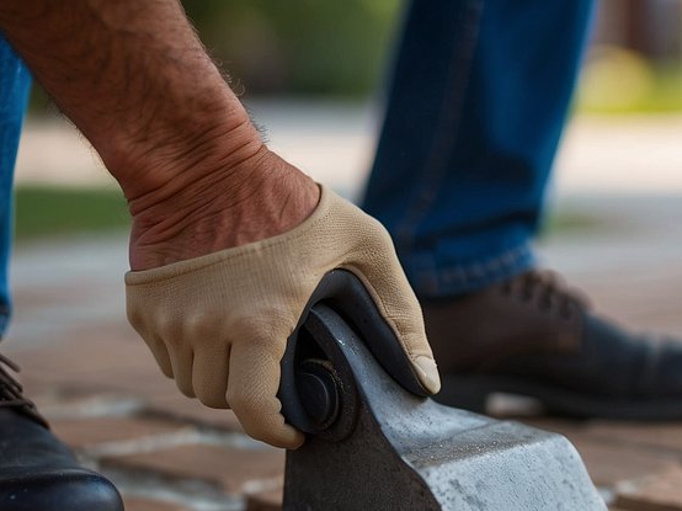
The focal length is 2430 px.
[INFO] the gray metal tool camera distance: 4 feet
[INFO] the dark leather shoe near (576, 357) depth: 6 feet
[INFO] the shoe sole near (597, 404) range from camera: 6 feet
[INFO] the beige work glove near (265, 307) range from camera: 4 feet
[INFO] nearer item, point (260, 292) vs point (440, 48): Point (260, 292)
